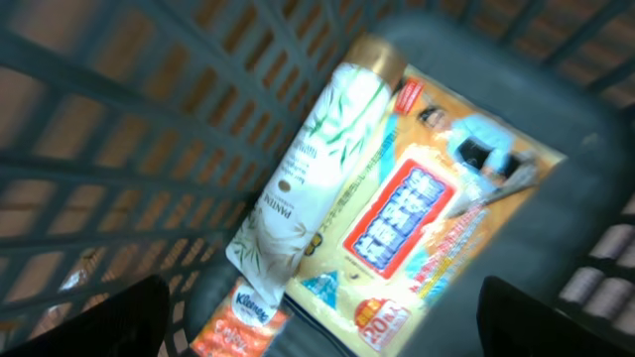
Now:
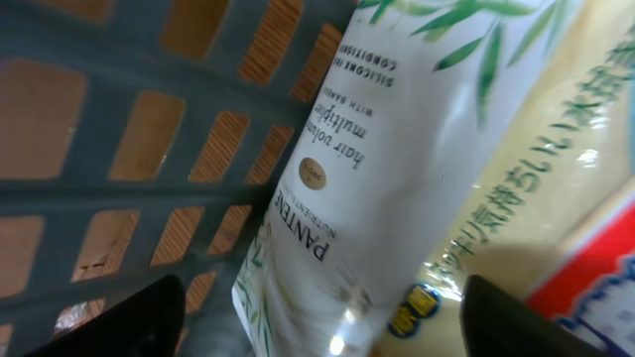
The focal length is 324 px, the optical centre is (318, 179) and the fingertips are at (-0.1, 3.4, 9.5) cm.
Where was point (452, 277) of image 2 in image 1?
[328, 228]
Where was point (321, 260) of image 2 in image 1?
[287, 218]
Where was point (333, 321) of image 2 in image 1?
[293, 240]
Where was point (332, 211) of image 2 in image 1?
[292, 199]
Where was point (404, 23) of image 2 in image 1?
[319, 139]
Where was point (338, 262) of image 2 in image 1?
[295, 218]
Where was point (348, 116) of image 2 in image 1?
[300, 166]
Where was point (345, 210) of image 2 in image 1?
[298, 199]
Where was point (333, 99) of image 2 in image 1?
[293, 159]
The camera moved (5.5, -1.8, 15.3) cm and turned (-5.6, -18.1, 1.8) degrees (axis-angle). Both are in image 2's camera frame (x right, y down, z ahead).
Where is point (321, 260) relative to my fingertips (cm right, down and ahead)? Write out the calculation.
Same point in image 1: (287, 218)
Lens distortion: small
With the camera's turn undone = (287, 218) rotated by (5.6, 18.1, -1.8) degrees = (391, 186)
Shift in y = 186 - 260 = -74 px
Pixels from centre = 186 - 179 = 7 px
Depth = (focal length * move down - pixels from centre * move ahead) / shift = (324 * (-1.8) - 7 * 15.3) / (-74) = (-583.2 - 107.1) / (-74) = -690.3 / (-74) = 9.3 cm
Right of the camera = (x - centre x) * depth / focal length = (321 - 318) * 9.3 / 324 = 0.1 cm
Down from the camera = (y - centre y) * depth / focal length = (260 - 179) * 9.3 / 324 = 2.3 cm
From the fingertips = (right, down, depth) - fingertips = (0.1, 2.3, 9.3) - (-0.1, 3.4, 9.5) = (0.2, -1.1, -0.2) cm
Between the fingers? maybe
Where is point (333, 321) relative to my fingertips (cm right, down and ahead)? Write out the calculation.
Same point in image 1: (293, 240)
Lens distortion: small
With the camera's turn undone = (293, 240) rotated by (5.6, 18.1, -1.8) degrees = (398, 208)
Shift in y = 208 - 321 = -113 px
Pixels from centre = 208 - 179 = 29 px
Depth = (focal length * move down - pixels from centre * move ahead) / shift = (324 * (-1.8) - 29 * 15.3) / (-113) = (-583.2 - 443.7) / (-113) = -1026.9 / (-113) = 9.1 cm
Right of the camera = (x - centre x) * depth / focal length = (333 - 318) * 9.1 / 324 = 0.4 cm
Down from the camera = (y - centre y) * depth / focal length = (321 - 179) * 9.1 / 324 = 4.0 cm
From the fingertips = (right, down, depth) - fingertips = (0.4, 4.0, 9.1) - (-0.1, 3.4, 9.5) = (0.5, 0.6, -0.4) cm
Between the fingers? yes
